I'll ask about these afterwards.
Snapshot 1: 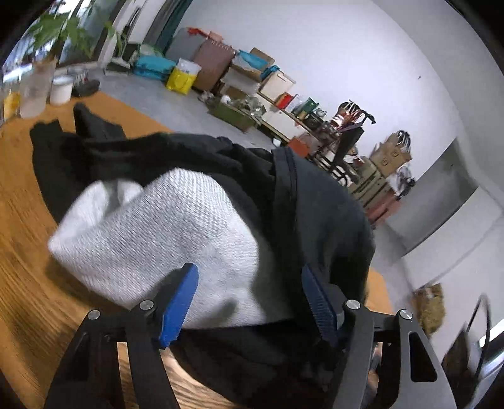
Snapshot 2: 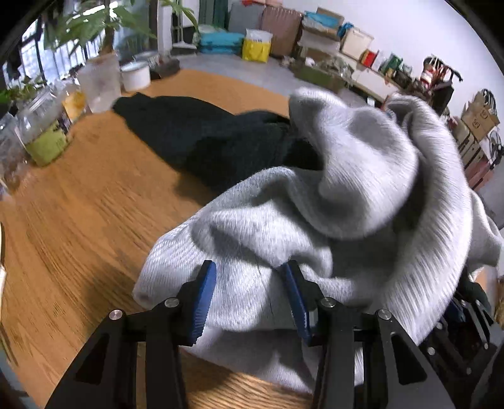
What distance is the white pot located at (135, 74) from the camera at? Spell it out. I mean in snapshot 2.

Twenty-nine centimetres

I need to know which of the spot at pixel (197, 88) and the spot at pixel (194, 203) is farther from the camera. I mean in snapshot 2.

The spot at pixel (197, 88)

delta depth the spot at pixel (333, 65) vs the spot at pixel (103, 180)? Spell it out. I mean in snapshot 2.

One hundred centimetres

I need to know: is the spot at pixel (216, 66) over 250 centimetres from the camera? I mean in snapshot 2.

No

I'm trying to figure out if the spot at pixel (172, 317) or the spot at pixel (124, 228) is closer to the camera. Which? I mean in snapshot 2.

The spot at pixel (172, 317)

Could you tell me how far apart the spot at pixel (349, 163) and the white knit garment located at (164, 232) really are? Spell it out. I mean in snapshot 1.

Two hundred forty-four centimetres

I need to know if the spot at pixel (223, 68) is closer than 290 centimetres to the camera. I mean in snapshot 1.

Yes

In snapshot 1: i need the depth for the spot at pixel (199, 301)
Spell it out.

Thirteen centimetres

